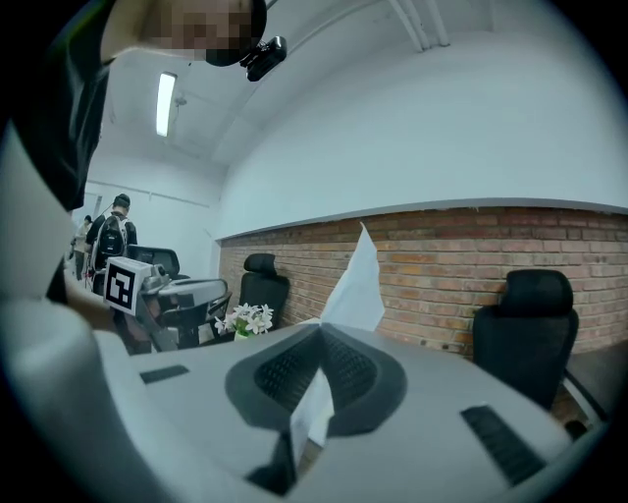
1. Between the surface at 185,195 and the surface at 283,222, which is nearer the lens?
A: the surface at 283,222
B: the surface at 185,195
A: the surface at 283,222
2. How far from the camera would you say the surface at 248,157 is?
A: 2.10 m
B: 4.50 m
A: 2.10 m
3. How far does the camera sit from the surface at 333,276?
A: 1.96 m
B: 0.95 m
B: 0.95 m
4. Depth comparison between the surface at 410,150 and the surface at 250,213: which is farther?
A: the surface at 410,150
B: the surface at 250,213
B: the surface at 250,213
5. Judge whether the surface at 230,179 lies more than 1.3 m away from the camera.
A: No
B: Yes
B: Yes
6. What's the as-the-crow-flies distance from the surface at 248,157 to the surface at 283,222?
A: 0.73 m
B: 2.94 m
C: 1.85 m
D: 1.16 m
C: 1.85 m
